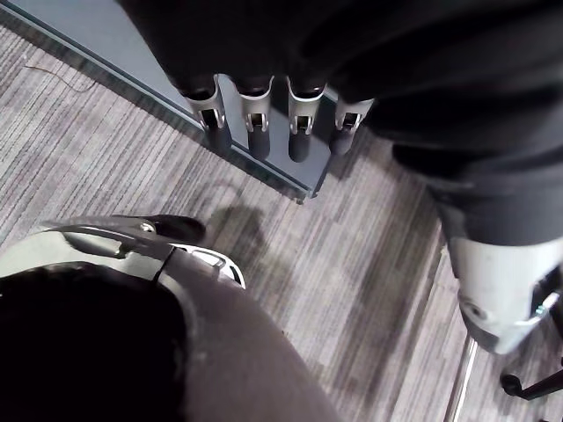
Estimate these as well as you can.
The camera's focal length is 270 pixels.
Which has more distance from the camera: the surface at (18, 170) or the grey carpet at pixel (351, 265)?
the grey carpet at pixel (351, 265)
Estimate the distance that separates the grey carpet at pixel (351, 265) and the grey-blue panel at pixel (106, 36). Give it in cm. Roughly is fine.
68 centimeters
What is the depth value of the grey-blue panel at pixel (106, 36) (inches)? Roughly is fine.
16 inches
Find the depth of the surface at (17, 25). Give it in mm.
482 millimeters
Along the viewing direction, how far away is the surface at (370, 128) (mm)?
83 millimeters
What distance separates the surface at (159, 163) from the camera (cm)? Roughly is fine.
56 centimeters
